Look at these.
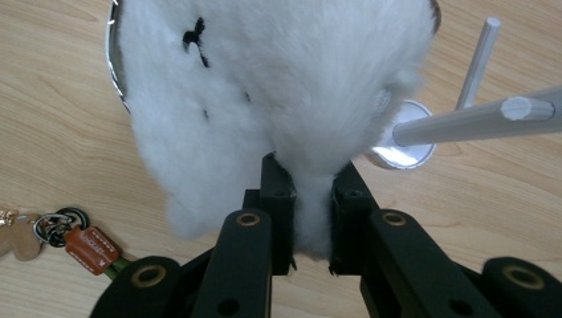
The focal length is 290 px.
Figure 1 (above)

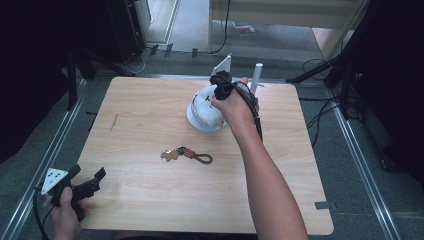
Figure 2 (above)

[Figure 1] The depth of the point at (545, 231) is 0.269 m.
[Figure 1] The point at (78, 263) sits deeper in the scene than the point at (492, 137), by 0.074 m.
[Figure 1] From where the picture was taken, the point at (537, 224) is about 0.268 m away.
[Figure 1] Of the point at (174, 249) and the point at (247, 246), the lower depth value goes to the point at (247, 246).
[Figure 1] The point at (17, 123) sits 0.219 m from the camera.
